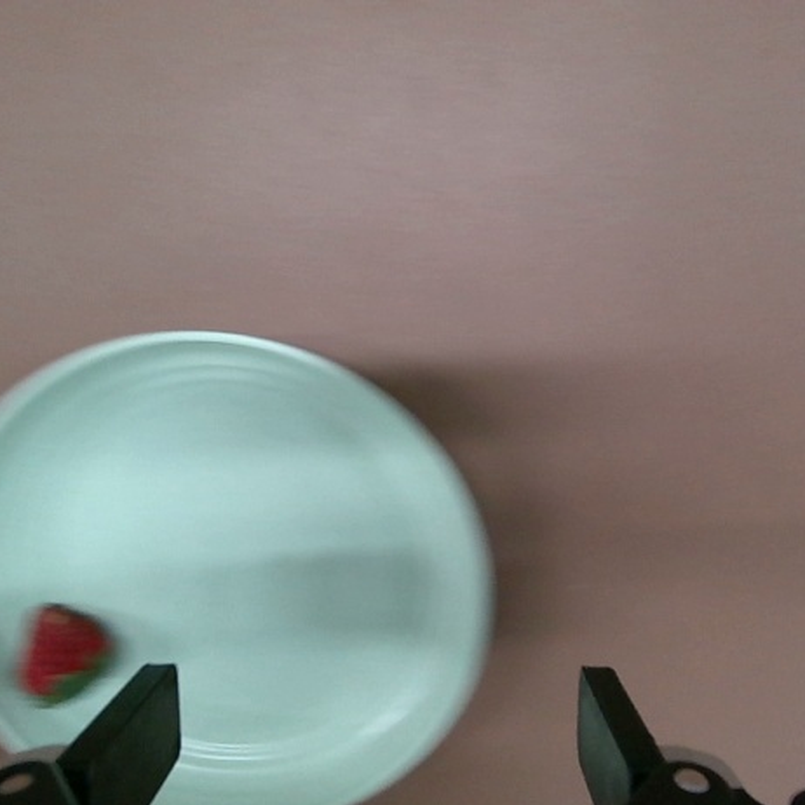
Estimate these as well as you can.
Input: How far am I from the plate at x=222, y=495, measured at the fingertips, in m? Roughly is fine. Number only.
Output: 0.12
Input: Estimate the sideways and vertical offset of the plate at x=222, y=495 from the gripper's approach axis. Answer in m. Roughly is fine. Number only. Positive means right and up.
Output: -0.07, 0.03
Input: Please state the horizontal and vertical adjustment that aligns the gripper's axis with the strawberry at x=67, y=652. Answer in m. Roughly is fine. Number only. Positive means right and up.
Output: -0.13, -0.03
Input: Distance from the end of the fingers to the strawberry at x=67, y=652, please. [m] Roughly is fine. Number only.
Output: 0.16
